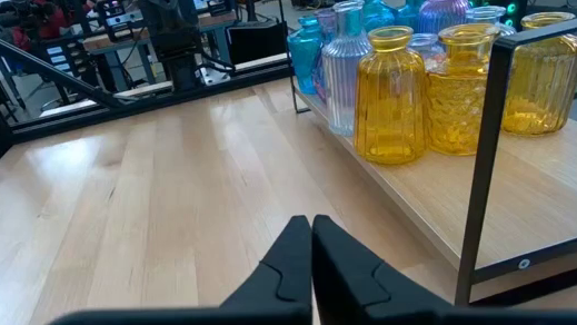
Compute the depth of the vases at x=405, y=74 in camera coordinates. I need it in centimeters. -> 29.6
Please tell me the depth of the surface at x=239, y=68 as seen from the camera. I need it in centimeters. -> 77.8
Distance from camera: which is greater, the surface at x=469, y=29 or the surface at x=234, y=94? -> surface at x=234, y=94
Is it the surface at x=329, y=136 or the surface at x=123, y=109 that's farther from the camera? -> surface at x=123, y=109
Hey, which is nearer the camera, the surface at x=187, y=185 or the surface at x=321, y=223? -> surface at x=321, y=223
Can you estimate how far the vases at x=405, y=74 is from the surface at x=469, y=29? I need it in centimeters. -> 6.3
